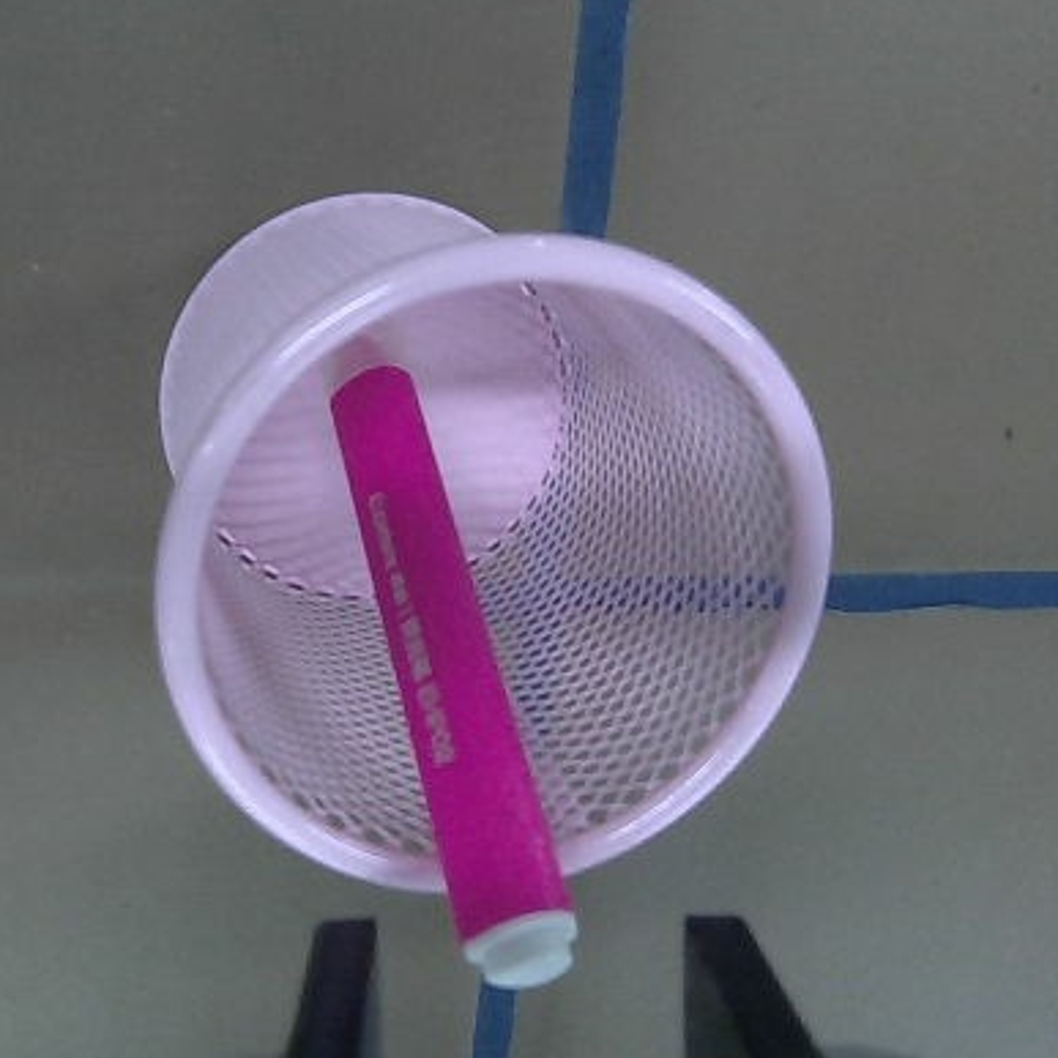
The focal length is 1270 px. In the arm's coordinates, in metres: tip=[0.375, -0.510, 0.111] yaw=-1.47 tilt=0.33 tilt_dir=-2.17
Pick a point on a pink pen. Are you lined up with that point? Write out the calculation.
Pink pen: at (490, 824)
Going straight down, the gripper lands at: (519, 971)
Error right in the picture ≈ 0.000 m
Error up in the picture ≈ 0.016 m
Picture right, in the arm's axes = (cos(yaw), sin(yaw)) = (cos(-1.47), sin(-1.47)) = (0.101, -0.995)
Picture up, in the arm's axes = (-sin(yaw), cos(yaw)) = (0.995, 0.101)
Move = error right * picture right + error up * picture up = 0.000 * (0.101, -0.995) + 0.016 * (0.995, 0.101) = (0.016, 0.002) m
New position = tip + move = (0.375, -0.510) + (0.016, 0.002) = (0.391, -0.508) m
Distance to move = sqrt(0.016^2 + 0.002^2) = 0.016 m
Lined up (within 0.02 m)? 0.016 < 0.02, so yes
